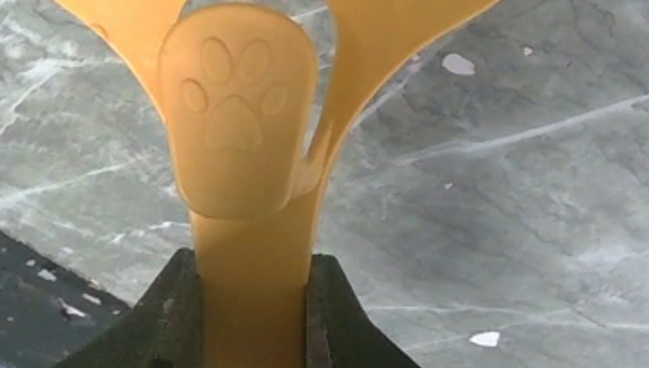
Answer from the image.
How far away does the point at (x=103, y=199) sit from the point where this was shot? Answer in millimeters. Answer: 218 millimeters.
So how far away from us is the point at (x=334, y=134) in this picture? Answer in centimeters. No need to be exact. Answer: 12 centimeters.
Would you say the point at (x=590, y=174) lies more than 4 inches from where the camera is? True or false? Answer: True.
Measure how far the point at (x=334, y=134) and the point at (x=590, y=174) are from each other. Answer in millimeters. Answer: 109 millimeters.
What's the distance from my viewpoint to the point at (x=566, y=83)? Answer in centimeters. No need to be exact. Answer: 18 centimeters.
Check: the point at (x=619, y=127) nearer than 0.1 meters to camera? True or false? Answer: False.
